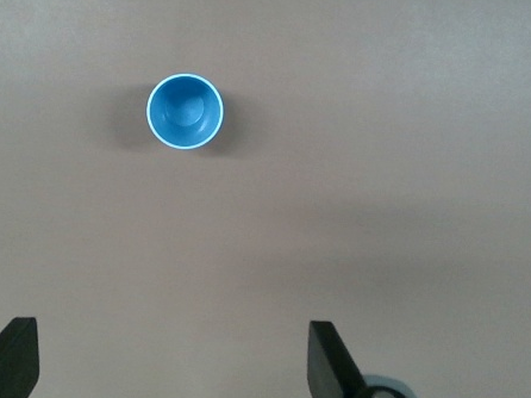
Before grasping, in my camera's picture, do I need to go up or down to point straight at the light-blue cup at pixel (x=185, y=106)? Answer in a sentence.
Shift up.
How much does the wrist need to advance for the fingertips to be even with the light-blue cup at pixel (x=185, y=106) in cm? Tell me briefly.
42.3 cm or so.
